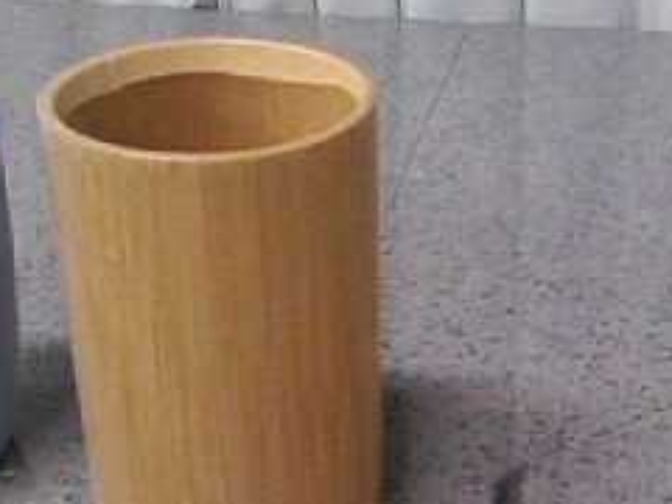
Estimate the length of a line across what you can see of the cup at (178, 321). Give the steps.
Real span: about 7.6 cm
Edge pixels: (70, 323), (376, 320)
Span in the image = sqrt((376 - 70)^2 + (323 - 320)^2) = 306 px
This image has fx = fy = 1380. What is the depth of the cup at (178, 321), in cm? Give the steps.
Depth = focal length * real span / span in the image = 1380 * 7.6 / 306 = 34.3 cm
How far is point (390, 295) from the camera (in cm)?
51.1
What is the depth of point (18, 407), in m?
0.45
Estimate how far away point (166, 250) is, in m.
0.32
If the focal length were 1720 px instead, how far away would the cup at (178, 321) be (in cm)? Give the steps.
Depth = focal length * real span / span in the image = 1720 * 7.6 / 306 = 42.7 cm
